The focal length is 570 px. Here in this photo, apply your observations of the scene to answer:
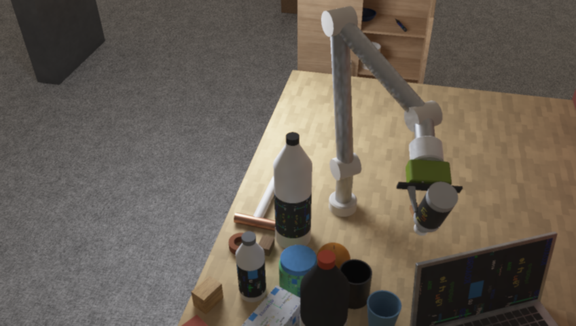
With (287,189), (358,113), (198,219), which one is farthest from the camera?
(198,219)

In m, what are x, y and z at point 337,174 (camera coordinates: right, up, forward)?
(0.122, -0.027, 1.384)

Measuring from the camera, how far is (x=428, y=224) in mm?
1081

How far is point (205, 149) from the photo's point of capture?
271.9 centimetres

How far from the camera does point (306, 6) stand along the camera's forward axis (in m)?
2.32

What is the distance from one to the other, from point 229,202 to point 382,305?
1321 millimetres

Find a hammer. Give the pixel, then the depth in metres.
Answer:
[259, 212], 1.447 metres

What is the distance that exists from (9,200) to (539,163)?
2.10 meters

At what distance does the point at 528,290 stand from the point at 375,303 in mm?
330

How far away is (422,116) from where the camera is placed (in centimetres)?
118.2

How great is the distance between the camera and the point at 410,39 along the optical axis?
2511 mm

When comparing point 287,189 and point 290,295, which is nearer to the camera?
point 290,295

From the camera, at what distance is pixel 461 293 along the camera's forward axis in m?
1.16

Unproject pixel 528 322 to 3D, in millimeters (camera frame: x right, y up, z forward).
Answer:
(507, -337, 1198)

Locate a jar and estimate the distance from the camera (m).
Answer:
(295, 267), 1.212 m

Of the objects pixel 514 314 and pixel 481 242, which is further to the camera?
pixel 481 242

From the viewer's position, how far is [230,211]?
148.7 centimetres

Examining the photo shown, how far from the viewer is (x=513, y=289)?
1195mm

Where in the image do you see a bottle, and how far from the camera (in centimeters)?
(325, 293), 96.2 centimeters

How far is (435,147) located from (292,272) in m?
0.40
